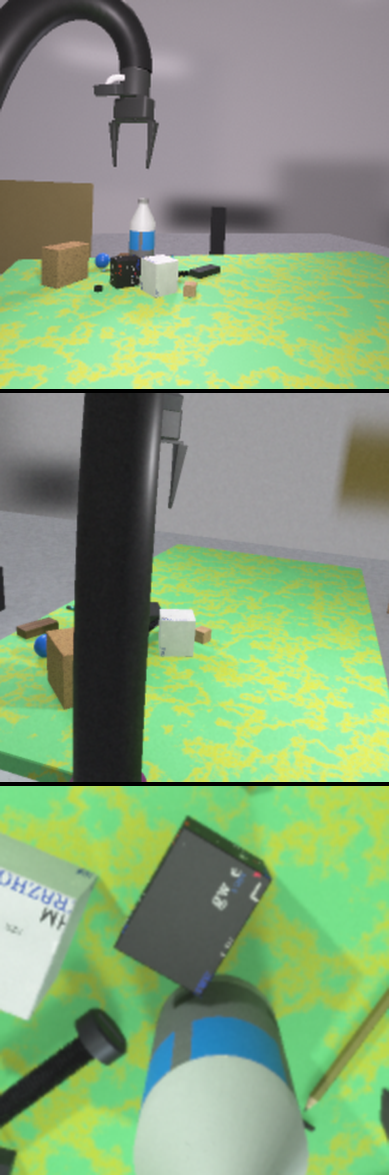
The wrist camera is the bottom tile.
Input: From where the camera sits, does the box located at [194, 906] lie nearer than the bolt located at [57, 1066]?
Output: yes
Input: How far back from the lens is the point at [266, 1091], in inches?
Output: About 12.3 in from the camera.
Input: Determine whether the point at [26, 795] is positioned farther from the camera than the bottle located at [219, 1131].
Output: yes
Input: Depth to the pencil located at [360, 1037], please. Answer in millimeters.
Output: Roughly 456 mm from the viewpoint.
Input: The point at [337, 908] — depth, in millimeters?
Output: Its depth is about 444 mm.
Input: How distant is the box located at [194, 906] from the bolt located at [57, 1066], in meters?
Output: The distance is about 0.127 m.
